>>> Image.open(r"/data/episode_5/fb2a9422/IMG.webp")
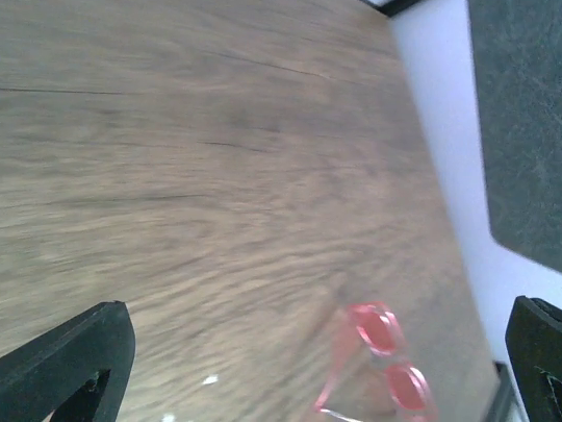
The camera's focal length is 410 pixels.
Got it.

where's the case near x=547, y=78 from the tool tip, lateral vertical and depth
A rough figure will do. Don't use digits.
Right by eight centimetres; up by four centimetres; forward by seven centimetres.
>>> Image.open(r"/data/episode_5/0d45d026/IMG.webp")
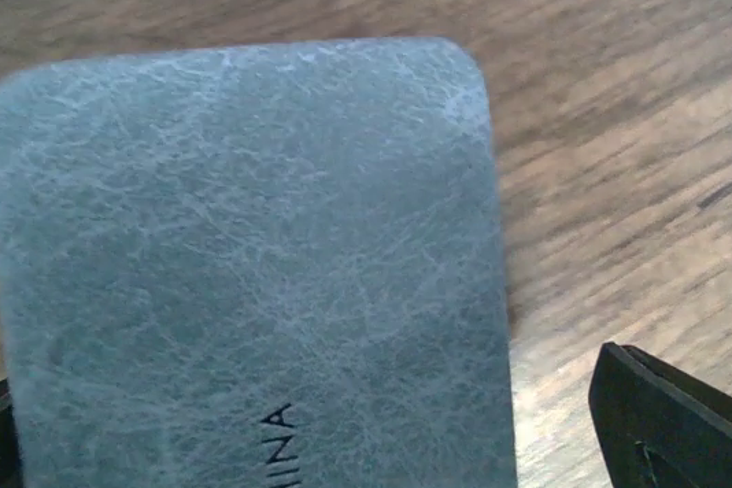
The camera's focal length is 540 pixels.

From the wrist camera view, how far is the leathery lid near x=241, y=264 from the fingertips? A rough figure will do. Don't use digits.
Four centimetres.
